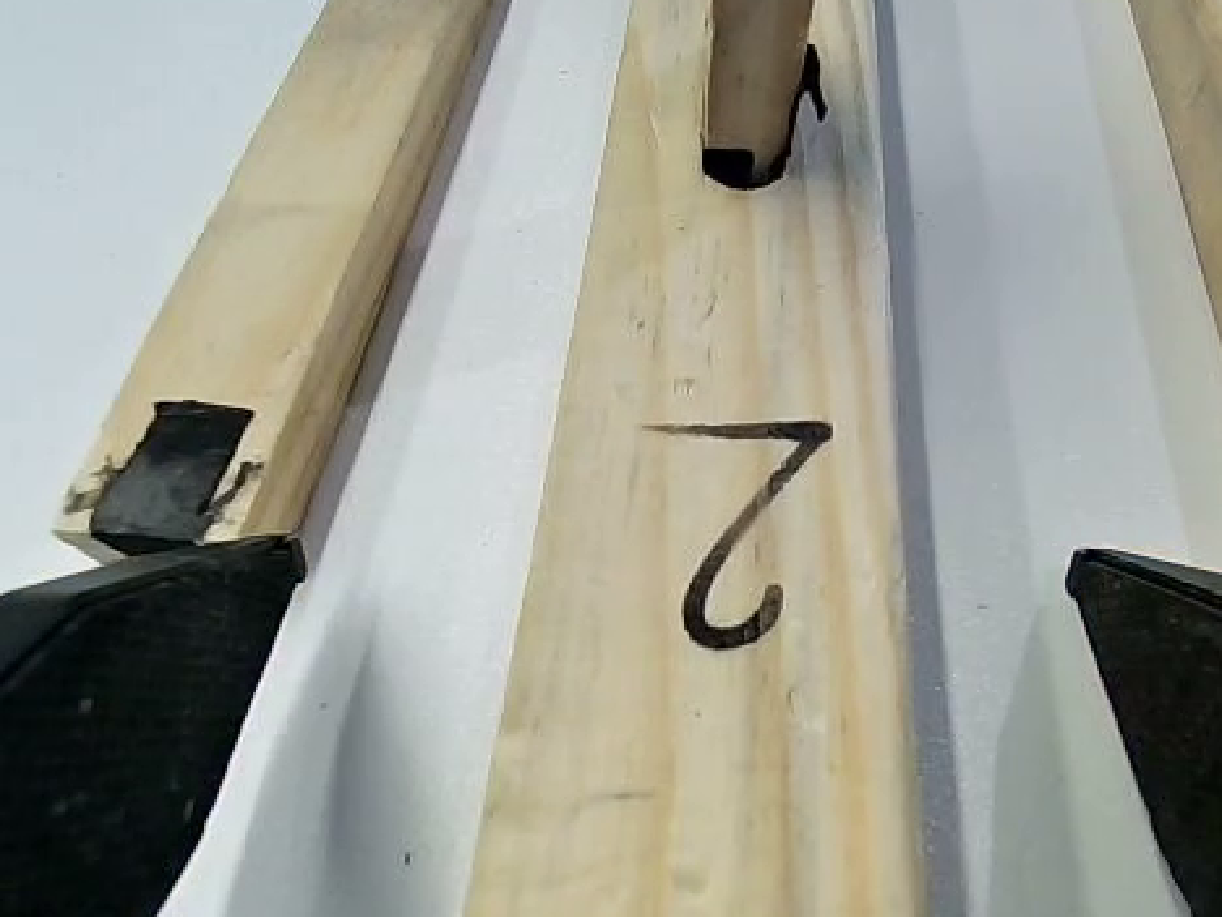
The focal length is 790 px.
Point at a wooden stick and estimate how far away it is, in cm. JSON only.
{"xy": [210, 453], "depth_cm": 10.9}
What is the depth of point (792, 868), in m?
0.074
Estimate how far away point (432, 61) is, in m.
0.152
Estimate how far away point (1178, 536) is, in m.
0.111
